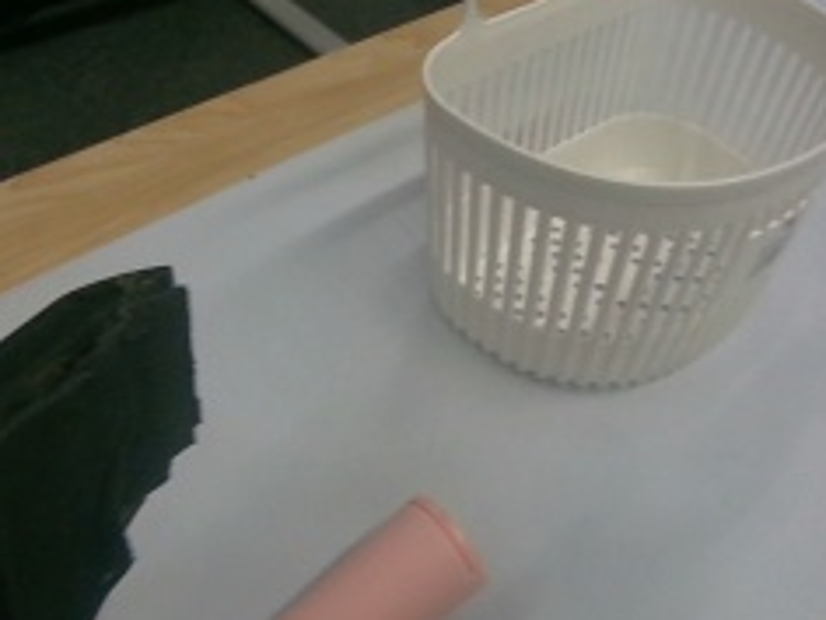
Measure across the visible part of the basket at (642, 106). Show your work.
Actual size ~ 12.5 cm
Edges: (448, 39), (788, 235)
Size in the image = sqrt((788 - 448)**2 + (235 - 39)**2) = 392 px
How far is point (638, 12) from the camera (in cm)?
30.9
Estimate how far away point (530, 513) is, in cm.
24.2
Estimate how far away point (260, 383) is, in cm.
27.2
